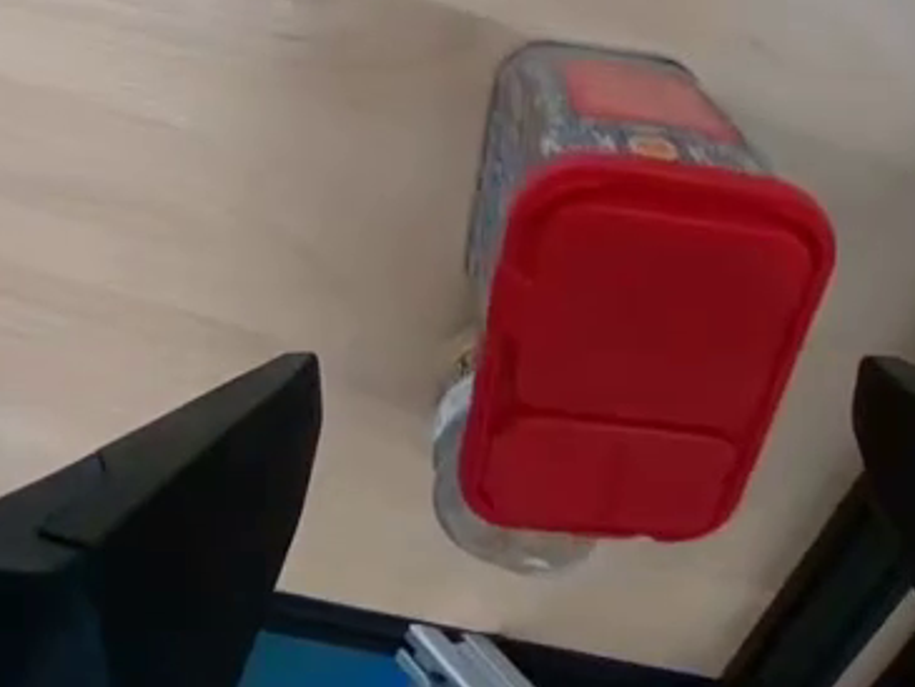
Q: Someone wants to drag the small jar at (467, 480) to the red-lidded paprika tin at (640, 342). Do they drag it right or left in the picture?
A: Right
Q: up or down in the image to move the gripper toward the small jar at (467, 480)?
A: Down
